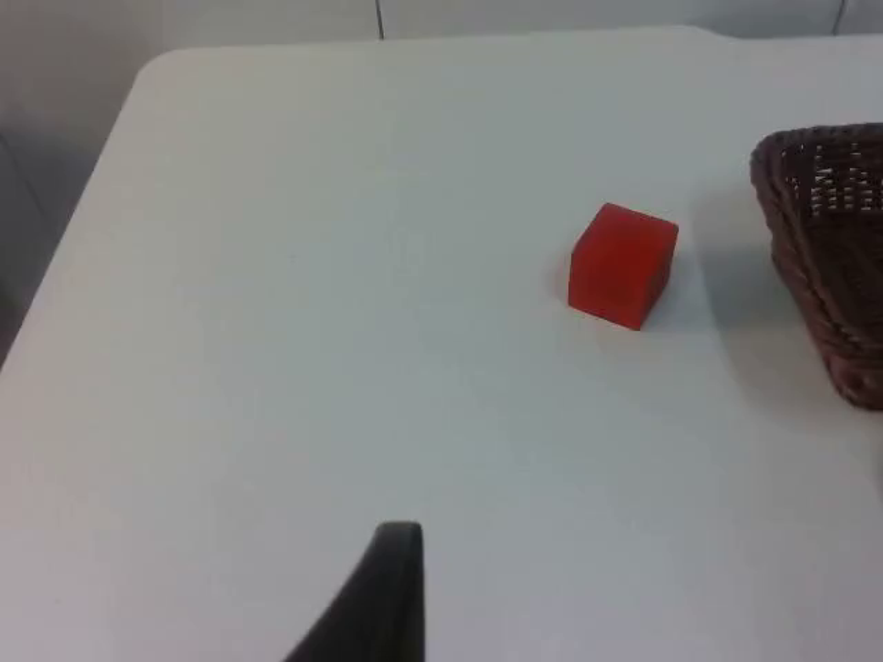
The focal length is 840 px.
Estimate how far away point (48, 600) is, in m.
0.427
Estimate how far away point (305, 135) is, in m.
0.673
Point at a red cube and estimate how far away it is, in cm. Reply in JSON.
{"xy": [622, 266], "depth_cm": 49.3}
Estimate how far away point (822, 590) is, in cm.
40.8
